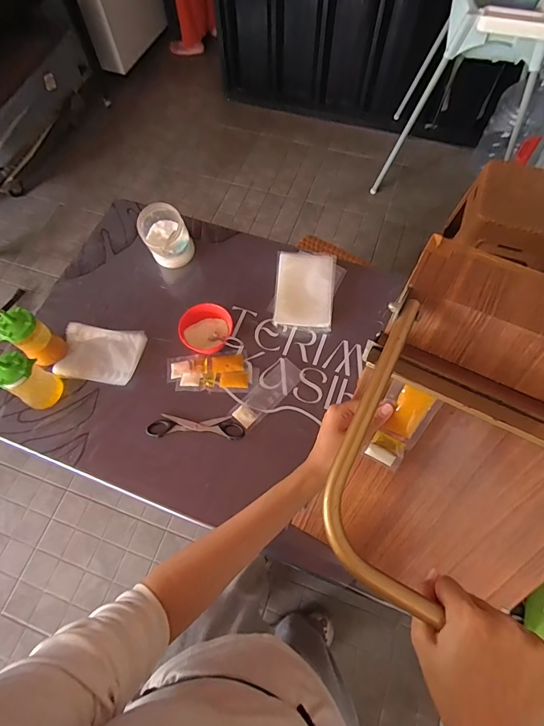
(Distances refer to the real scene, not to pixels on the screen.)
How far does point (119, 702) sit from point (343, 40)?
2.381 m

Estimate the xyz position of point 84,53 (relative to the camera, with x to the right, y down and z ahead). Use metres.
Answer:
(-0.928, -1.530, 1.862)

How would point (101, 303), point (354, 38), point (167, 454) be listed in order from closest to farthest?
1. point (167, 454)
2. point (101, 303)
3. point (354, 38)

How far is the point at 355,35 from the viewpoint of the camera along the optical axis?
1.746 meters

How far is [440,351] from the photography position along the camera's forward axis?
1.321 feet

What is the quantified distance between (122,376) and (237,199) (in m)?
1.431

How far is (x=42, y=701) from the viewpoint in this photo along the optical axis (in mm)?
213

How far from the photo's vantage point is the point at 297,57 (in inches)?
75.18

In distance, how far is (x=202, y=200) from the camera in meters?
1.880

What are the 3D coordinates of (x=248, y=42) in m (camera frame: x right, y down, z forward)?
(-0.122, -1.626, 1.911)

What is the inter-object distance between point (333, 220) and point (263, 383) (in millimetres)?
1344

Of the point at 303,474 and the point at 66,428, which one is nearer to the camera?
the point at 303,474

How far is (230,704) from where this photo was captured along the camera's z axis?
297mm

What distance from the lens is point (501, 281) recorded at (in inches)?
15.17

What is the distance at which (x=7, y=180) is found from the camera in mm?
1754

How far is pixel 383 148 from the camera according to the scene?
194.7 centimetres

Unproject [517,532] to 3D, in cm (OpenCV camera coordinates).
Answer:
(29.4, 20.3, 45.0)

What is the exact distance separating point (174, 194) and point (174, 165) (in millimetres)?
167

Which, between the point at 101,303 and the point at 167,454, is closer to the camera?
the point at 167,454

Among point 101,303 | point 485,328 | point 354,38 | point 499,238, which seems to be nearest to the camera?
point 485,328

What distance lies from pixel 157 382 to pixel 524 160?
1914mm

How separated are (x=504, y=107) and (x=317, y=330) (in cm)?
166.6

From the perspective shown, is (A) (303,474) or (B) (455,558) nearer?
(A) (303,474)
